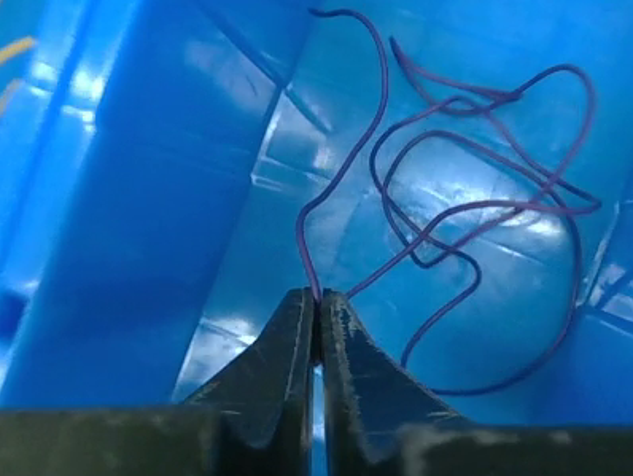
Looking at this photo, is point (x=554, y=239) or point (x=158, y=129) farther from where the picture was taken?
Point (x=554, y=239)
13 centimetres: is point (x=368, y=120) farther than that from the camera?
Yes
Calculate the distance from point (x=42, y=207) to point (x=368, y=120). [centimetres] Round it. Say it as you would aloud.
Thirteen centimetres
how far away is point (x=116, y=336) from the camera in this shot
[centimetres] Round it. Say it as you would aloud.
Eighteen centimetres
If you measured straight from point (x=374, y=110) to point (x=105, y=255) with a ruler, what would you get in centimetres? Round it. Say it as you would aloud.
Twelve centimetres
